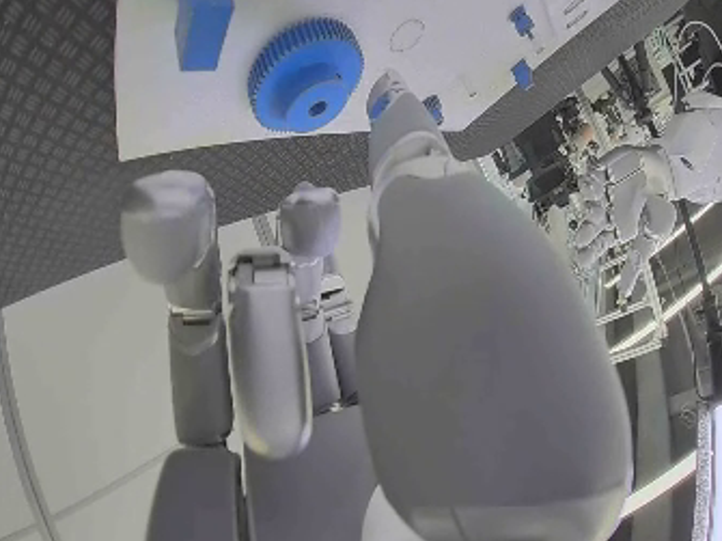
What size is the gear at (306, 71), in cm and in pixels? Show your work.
Actual span: about 5.3 cm
Edges: (269, 130), (337, 22)
Apparent span = sqrt((337 - 269)^2 + (130 - 22)^2) = 128 px
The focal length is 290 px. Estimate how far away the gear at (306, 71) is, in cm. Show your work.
Distance from the camera = focal length * actual span / apparent span = 290 * 5.3 / 128 = 12.0 cm
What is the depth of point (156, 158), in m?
0.125
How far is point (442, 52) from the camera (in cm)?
19.4
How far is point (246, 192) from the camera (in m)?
0.221
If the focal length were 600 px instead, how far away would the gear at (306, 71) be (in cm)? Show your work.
Distance from the camera = focal length * actual span / apparent span = 600 * 5.3 / 128 = 24.8 cm
